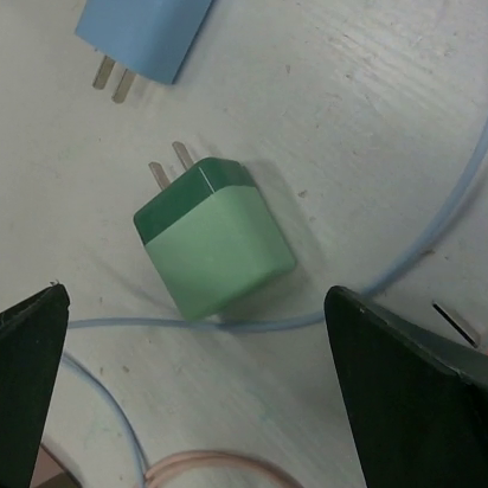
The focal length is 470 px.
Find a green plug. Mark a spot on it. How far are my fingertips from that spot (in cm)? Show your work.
Where the fingertips would meet: at (195, 298), depth ≈ 14.9 cm
Green plug: at (216, 245), depth ≈ 14.9 cm
Forward = object depth - fingertip depth = 14.9 - 14.9 = 0.0 cm
Right of the fingertips ≈ 0.6 cm
Down from the fingertips ≈ -1.7 cm
Total distance = √(forward² + right² + down²) = √(0.0² + 0.6² + (-1.7)²) = 1.8 cm
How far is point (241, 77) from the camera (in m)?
0.17
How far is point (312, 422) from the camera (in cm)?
16.2
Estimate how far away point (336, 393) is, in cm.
15.7
